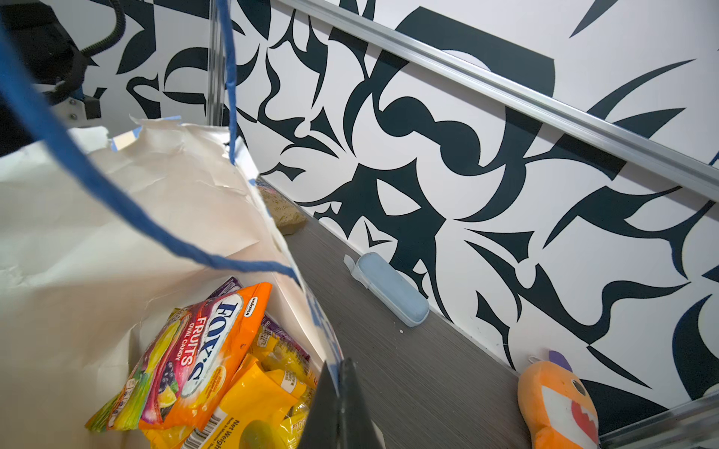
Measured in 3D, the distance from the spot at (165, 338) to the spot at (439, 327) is 488 mm.
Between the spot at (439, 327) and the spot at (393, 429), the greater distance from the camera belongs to the spot at (439, 327).
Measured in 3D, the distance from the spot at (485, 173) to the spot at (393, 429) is 427 mm.
